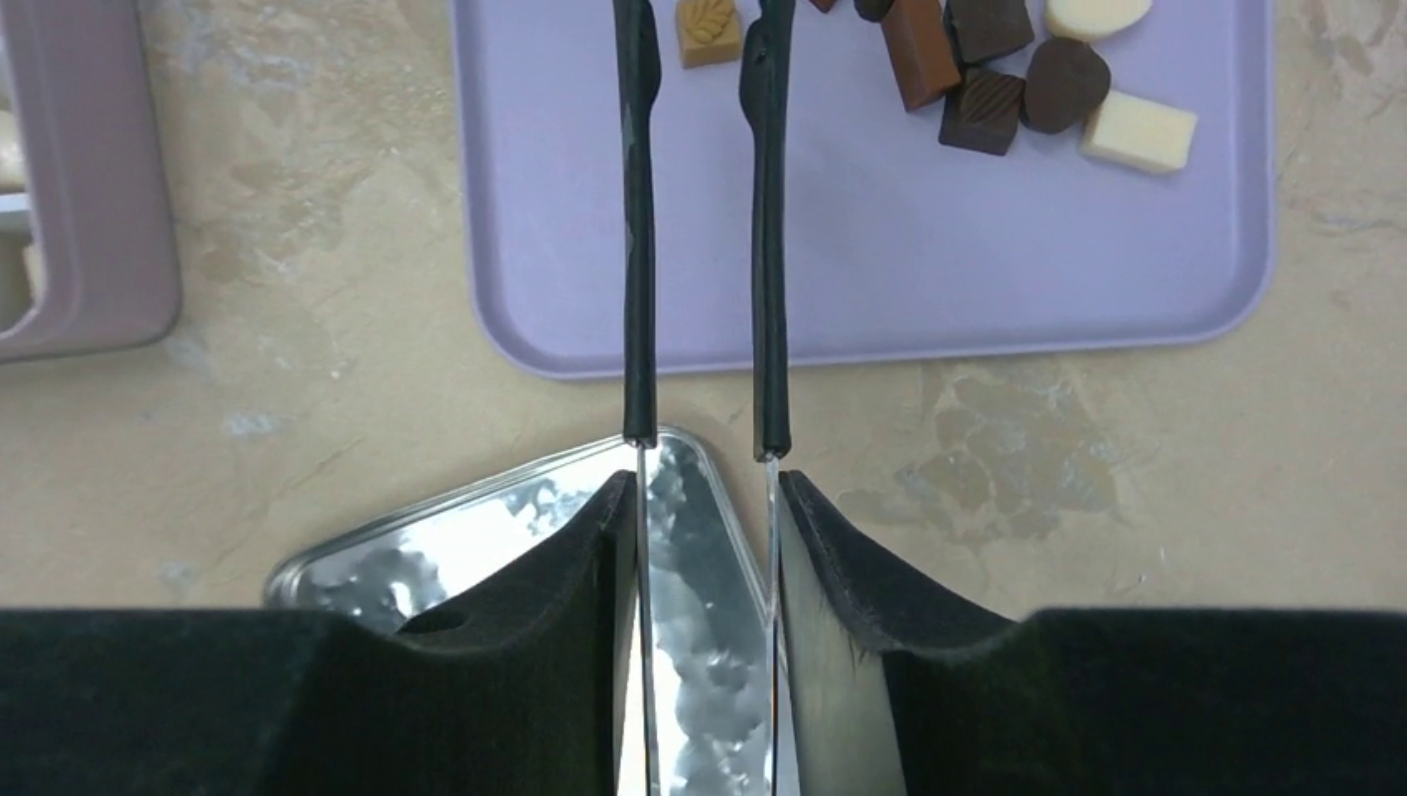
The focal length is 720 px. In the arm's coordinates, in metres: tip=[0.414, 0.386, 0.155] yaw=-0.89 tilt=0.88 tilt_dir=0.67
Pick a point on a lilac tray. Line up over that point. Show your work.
Lilac tray: at (964, 252)
Spot straight below the gripper: (709, 444)
Offset right in the picture ≈ 0.100 m
Offset up in the picture ≈ 0.075 m
Picture right, in the arm's axes = (cos(yaw), sin(yaw)) = (cos(-0.89), sin(-0.89)) = (0.629, -0.777)
Picture up, in the arm's axes = (-sin(yaw), cos(yaw)) = (0.777, 0.629)
Move = offset right * picture right + offset up * picture up = 0.100 * (0.629, -0.777) + 0.075 * (0.777, 0.629) = (0.121, -0.031) m
New position = tip + move = (0.414, 0.386) + (0.121, -0.031) = (0.535, 0.355) m
Distance to move = sqrt(0.121^2 + (-0.031)^2) = 0.125 m
Lined up before the move (within 0.02 m)? 0.125 >= 0.02, so no
